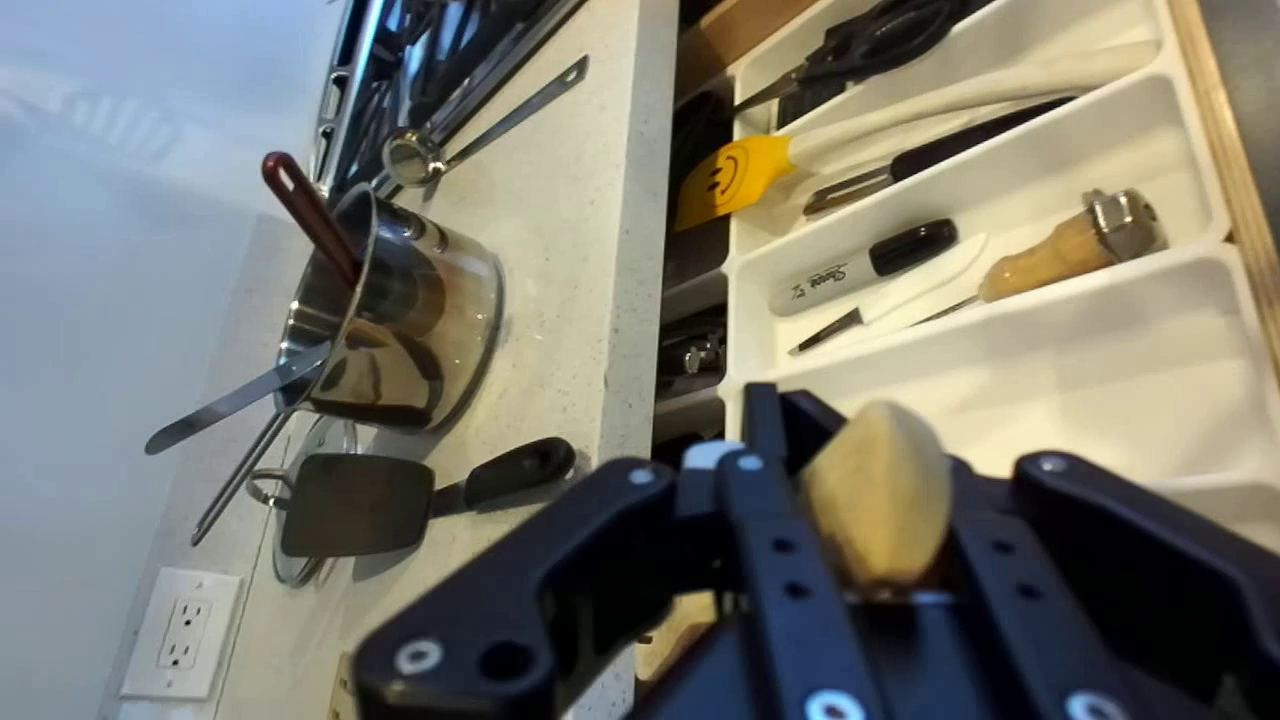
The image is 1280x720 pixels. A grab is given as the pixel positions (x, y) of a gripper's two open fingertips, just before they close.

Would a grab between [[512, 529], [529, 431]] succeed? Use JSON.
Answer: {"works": true}

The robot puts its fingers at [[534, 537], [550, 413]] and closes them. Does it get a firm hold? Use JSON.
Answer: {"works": true}

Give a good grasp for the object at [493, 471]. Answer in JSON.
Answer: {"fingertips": [[517, 520], [529, 437]]}

